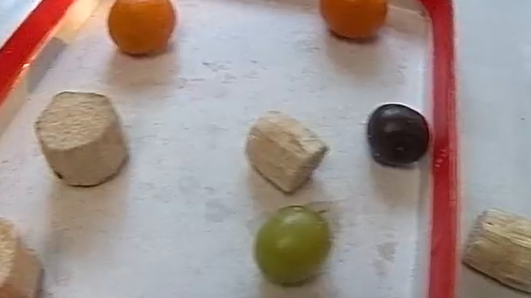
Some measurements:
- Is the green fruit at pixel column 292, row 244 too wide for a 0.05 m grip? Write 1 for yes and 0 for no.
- 0
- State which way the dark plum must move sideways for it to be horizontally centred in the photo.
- Left.
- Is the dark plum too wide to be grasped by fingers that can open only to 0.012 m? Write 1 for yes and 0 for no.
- 1
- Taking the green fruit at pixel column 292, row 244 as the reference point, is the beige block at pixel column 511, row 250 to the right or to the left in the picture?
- Right.
